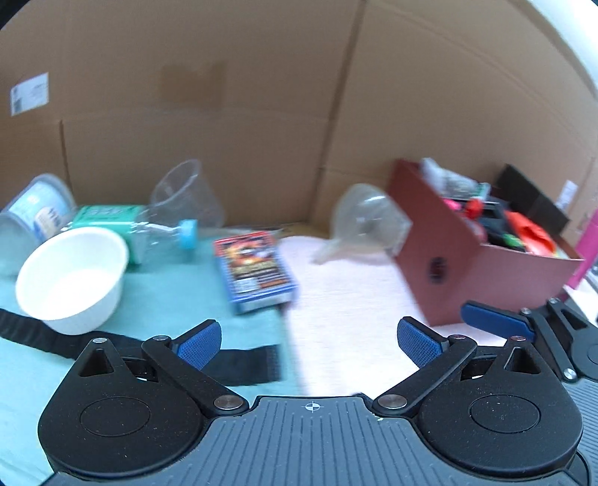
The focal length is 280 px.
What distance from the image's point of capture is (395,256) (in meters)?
0.328

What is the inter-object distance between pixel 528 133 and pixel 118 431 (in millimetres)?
533

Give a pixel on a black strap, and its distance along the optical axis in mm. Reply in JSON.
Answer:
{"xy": [239, 365], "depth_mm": 192}

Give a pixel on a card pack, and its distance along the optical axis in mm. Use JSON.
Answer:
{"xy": [256, 271], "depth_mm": 242}

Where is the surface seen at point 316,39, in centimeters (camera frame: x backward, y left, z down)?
(-22.0, -1.1, -20.9)

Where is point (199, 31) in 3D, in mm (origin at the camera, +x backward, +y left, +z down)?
(-193, 100, -209)

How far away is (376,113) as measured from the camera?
0.280 meters

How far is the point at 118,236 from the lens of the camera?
21.1cm

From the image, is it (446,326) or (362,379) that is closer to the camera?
(362,379)

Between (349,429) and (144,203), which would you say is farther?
(144,203)

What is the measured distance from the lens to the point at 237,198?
0.320 meters

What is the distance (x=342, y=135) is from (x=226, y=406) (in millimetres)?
292

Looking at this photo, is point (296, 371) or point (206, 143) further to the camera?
point (206, 143)

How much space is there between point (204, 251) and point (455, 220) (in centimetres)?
25.0

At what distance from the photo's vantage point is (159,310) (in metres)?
0.214

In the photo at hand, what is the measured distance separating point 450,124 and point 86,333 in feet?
1.451

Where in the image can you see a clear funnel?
(364,224)

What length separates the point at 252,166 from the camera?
298 mm

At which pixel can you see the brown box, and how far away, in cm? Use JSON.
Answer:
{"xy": [467, 269], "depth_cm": 21.2}

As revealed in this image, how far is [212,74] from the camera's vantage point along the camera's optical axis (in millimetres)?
226

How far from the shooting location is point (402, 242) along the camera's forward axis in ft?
1.022
